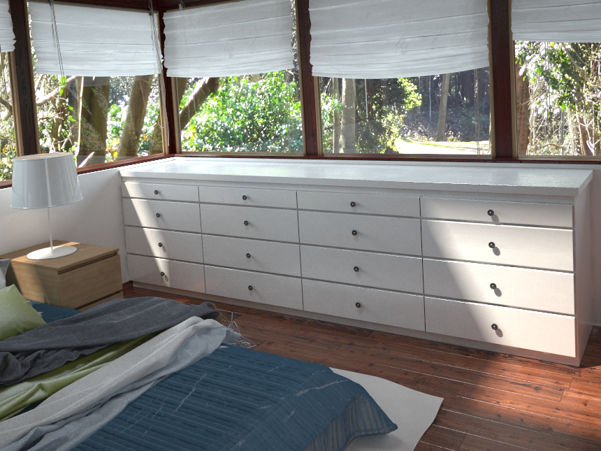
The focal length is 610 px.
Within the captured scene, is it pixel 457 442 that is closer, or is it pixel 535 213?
pixel 457 442

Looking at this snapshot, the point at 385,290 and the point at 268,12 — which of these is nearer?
the point at 385,290

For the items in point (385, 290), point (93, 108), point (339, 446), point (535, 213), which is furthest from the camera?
point (93, 108)

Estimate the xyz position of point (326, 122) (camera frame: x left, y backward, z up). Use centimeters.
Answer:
(-19, -428, 73)

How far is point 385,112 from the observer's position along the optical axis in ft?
13.2

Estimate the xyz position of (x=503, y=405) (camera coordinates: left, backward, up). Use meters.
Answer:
(-0.88, -2.79, -0.77)

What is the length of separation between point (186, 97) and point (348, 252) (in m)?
2.16

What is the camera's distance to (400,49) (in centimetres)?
376

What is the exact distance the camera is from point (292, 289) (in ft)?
12.7

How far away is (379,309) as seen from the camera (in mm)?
3565

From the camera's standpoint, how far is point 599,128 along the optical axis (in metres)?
3.38

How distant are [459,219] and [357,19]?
156cm

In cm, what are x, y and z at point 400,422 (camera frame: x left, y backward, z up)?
(-42, -269, -81)

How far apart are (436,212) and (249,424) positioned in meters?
1.56

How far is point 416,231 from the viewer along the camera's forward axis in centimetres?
333

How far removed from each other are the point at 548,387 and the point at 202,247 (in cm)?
226

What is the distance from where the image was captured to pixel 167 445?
2090mm

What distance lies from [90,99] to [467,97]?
2648 mm

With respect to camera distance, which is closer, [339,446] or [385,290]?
[339,446]

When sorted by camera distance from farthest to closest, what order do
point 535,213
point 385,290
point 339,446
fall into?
point 385,290 > point 535,213 > point 339,446

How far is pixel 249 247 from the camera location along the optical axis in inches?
156

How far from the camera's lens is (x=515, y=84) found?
3.55 meters

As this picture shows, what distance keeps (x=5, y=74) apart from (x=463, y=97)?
9.53 ft
